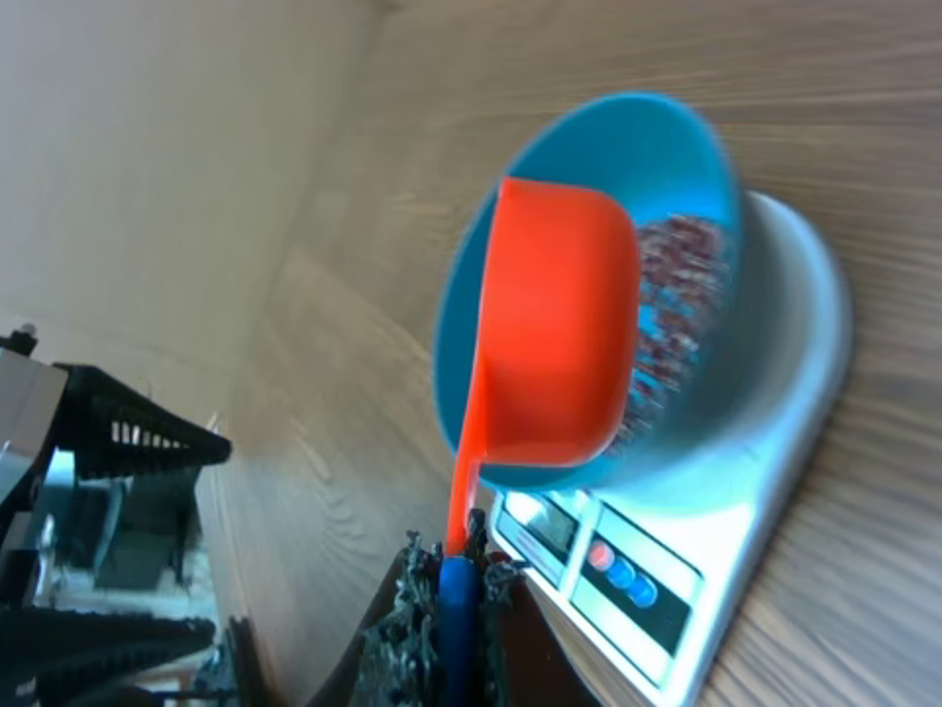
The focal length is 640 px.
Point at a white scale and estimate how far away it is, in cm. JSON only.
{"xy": [642, 546], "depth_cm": 28.6}
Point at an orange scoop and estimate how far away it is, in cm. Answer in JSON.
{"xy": [560, 303], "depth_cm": 11.5}
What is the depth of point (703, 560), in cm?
25.9
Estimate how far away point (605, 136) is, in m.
0.284
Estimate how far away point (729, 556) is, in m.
0.252
